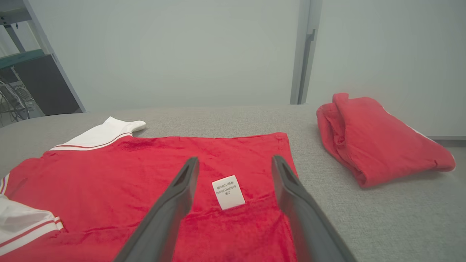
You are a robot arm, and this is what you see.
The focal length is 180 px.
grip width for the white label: 1.0in
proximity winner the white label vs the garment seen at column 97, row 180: the white label
